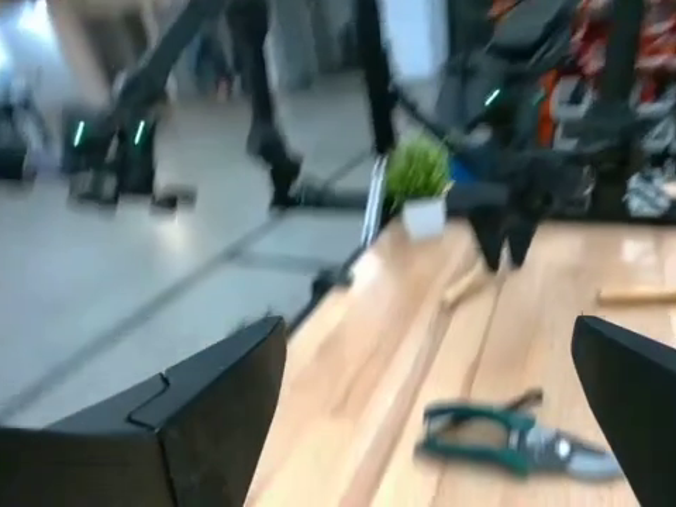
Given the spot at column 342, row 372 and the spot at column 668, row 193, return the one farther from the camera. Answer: the spot at column 668, row 193
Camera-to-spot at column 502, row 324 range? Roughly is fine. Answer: 52 centimeters
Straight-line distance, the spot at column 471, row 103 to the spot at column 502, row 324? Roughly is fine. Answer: 25 centimeters
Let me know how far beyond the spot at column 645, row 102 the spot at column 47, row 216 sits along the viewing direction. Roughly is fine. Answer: 240 centimeters
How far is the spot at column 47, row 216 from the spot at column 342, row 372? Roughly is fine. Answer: 469 centimeters
